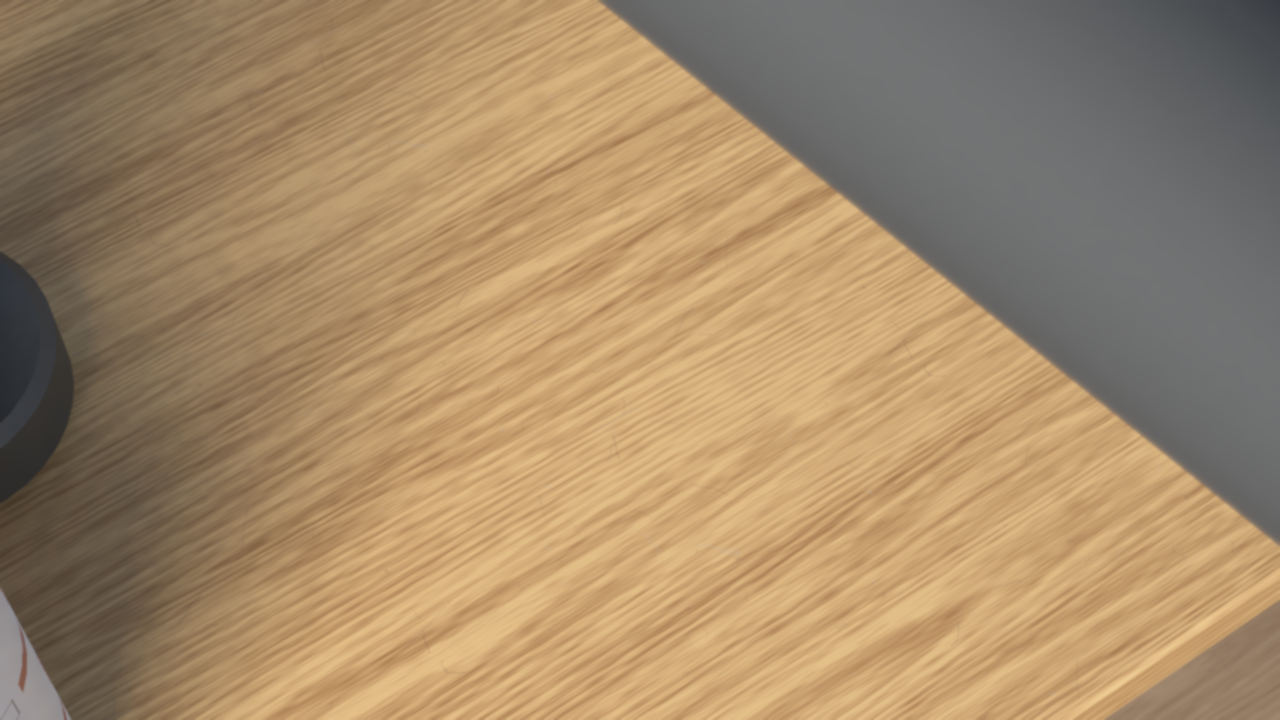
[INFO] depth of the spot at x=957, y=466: 74.4 cm.
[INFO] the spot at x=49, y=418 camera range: 72.8 cm.
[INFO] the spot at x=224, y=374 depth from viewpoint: 75.8 cm.
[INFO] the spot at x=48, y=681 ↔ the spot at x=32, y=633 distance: 8.0 cm.
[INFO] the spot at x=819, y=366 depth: 76.1 cm.
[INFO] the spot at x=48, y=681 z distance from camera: 63.8 cm.
